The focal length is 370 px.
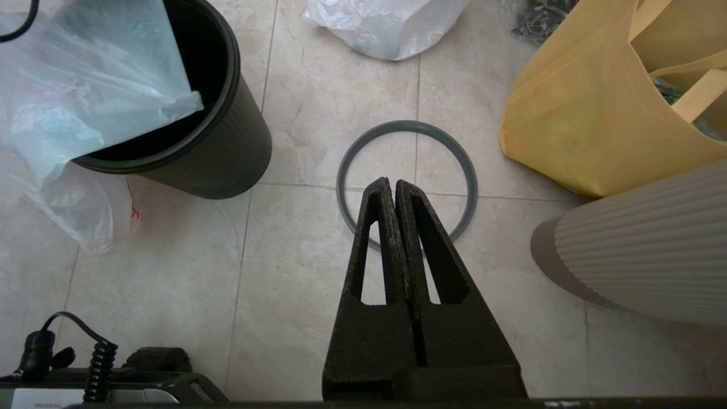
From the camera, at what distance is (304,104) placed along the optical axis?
699mm

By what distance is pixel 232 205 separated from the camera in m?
0.668

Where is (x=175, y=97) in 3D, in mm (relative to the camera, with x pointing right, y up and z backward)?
(-203, 115, -394)

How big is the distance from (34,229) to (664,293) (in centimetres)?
97.8

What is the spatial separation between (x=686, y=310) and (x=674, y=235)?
0.101 metres

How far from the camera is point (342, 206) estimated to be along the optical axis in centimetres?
65.8

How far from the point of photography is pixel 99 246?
1.728ft

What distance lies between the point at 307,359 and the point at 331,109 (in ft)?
1.481

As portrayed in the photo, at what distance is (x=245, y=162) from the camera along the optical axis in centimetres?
56.4

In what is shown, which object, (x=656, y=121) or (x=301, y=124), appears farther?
(x=301, y=124)

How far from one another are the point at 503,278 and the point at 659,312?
0.229m

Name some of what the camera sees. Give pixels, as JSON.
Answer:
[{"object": "hoop", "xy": [406, 123]}]

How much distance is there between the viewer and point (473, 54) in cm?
70.8

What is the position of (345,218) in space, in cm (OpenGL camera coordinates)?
(-3.2, -2.6, -65.6)

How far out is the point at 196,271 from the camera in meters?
0.648

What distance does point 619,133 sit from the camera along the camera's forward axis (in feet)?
1.510

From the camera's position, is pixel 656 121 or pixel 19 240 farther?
pixel 19 240
